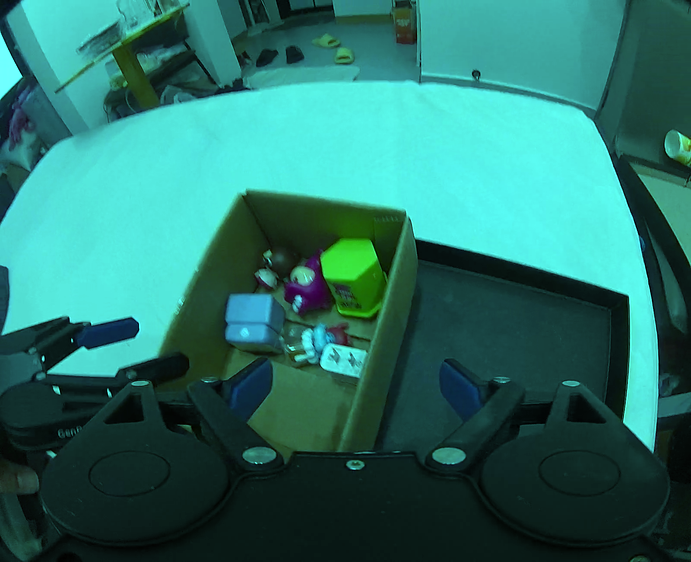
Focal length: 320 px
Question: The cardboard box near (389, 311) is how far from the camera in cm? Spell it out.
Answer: twenty-one centimetres

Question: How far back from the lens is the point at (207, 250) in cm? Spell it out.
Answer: twenty-five centimetres

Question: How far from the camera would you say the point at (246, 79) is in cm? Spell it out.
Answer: one hundred sixty centimetres

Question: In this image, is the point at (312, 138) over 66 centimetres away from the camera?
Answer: no

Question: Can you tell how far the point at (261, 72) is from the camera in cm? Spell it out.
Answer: one hundred sixty-three centimetres

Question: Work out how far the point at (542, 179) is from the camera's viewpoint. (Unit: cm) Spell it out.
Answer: thirty-seven centimetres

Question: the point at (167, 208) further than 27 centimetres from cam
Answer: yes

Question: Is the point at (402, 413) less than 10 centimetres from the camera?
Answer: no

